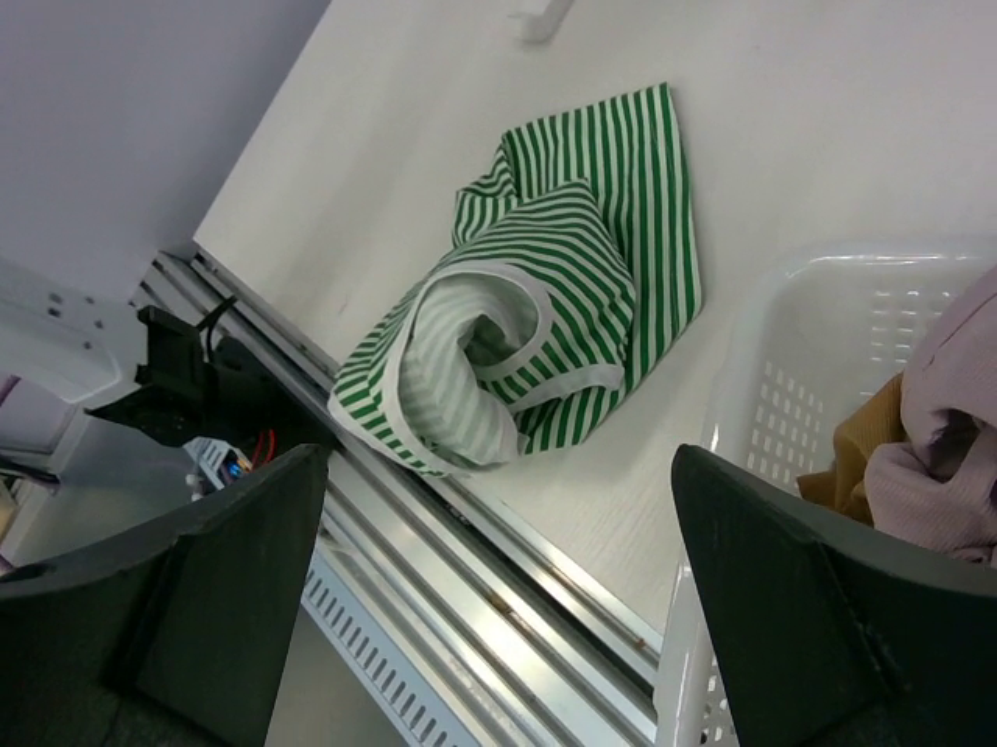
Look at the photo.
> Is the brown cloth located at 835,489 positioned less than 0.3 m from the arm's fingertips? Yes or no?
yes
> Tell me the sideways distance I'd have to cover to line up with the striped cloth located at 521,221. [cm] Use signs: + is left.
-1.2
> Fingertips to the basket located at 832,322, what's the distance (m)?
0.196
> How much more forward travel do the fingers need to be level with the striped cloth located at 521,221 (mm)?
224
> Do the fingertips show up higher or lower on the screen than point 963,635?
higher
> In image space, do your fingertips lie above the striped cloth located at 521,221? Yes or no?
no
